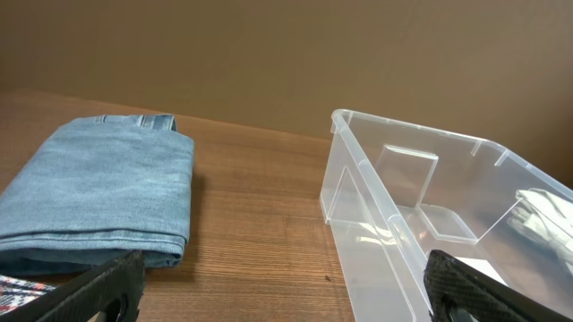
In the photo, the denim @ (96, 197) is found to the left of the gripper.
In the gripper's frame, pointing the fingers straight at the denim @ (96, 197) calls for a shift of 18cm to the left and 8cm down.
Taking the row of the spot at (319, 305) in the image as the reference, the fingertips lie above it.
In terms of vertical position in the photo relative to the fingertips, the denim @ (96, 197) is further up.
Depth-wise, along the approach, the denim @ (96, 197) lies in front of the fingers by 16cm.
